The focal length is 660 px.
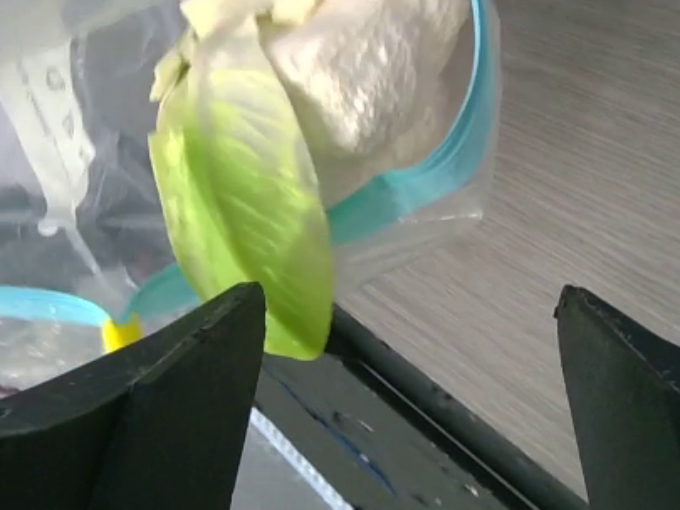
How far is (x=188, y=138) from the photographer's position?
0.175 meters

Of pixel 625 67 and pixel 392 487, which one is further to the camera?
pixel 392 487

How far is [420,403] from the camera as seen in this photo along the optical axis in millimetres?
432

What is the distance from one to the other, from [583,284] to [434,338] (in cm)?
11.2

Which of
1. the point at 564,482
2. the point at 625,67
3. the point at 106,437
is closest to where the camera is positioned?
the point at 106,437

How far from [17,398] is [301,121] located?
0.100 meters

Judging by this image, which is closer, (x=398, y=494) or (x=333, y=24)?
(x=333, y=24)

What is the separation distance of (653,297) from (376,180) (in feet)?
0.544

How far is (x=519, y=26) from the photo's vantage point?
295 millimetres

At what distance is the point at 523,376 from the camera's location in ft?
1.131

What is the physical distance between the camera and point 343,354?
0.474 meters

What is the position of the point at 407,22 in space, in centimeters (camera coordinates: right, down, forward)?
(1.8, -6.0, 16.7)

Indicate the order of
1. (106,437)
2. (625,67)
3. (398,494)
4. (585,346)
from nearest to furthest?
1. (106,437)
2. (585,346)
3. (625,67)
4. (398,494)

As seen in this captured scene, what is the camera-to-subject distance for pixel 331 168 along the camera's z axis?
172 millimetres

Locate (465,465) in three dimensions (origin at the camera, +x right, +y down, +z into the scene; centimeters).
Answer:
(7.7, 12.8, 40.0)

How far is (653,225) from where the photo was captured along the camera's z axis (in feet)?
0.877

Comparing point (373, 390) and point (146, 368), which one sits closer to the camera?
point (146, 368)

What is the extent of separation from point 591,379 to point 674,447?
0.123 ft

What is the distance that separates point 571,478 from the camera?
1.105ft

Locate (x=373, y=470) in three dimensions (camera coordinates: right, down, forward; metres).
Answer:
(0.025, 0.150, 0.466)

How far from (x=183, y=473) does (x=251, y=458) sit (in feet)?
1.721

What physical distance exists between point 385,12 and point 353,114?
29 mm

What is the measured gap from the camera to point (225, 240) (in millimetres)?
170
